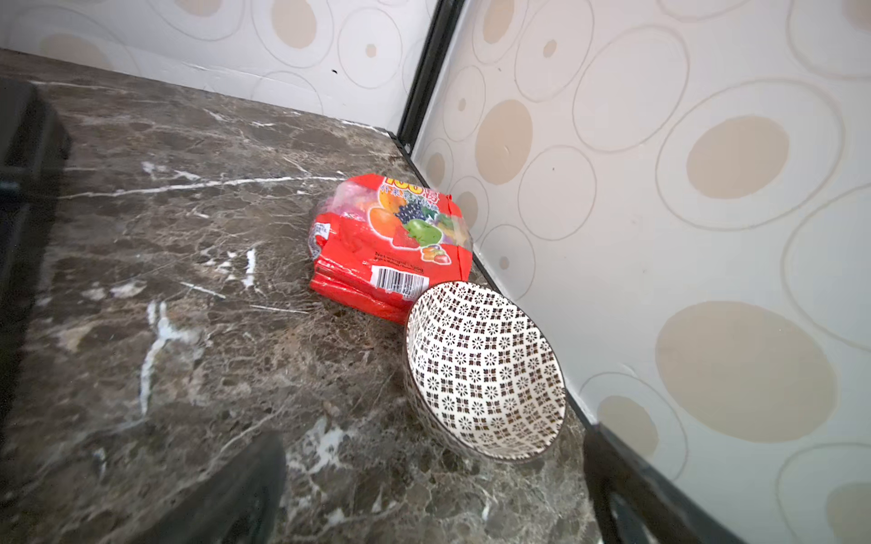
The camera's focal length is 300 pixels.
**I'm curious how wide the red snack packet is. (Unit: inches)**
About 5.3 in

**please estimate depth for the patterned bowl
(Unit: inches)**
About 9.7 in

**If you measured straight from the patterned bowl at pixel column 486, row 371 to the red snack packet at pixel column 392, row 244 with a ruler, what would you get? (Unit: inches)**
About 4.9 in

